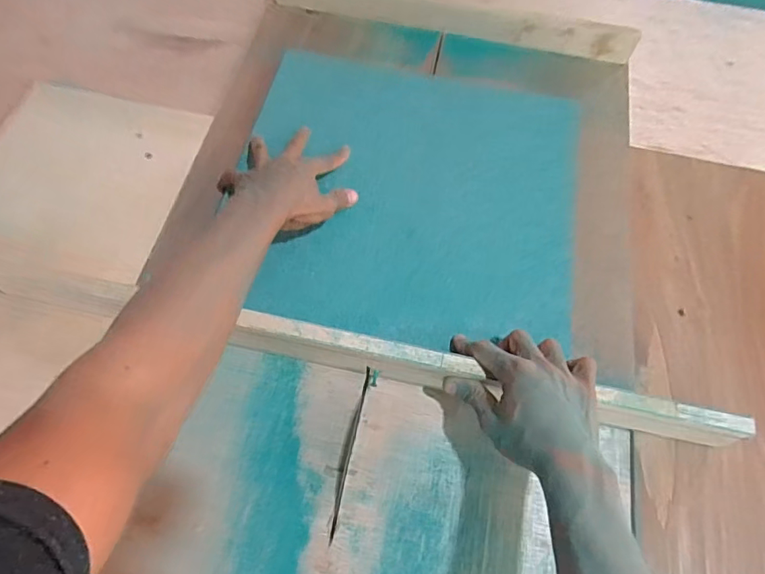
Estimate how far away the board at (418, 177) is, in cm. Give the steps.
Opposite edges: (252, 131), (579, 133)
True size: about 37.6 cm
Apparent size = sqrt((579 - 252)^2 + (133 - 131)^2) = 327 px
Focal length: about 500 px
Depth = focal length * true size / apparent size = 500 * 37.6 / 327 = 57.5 cm
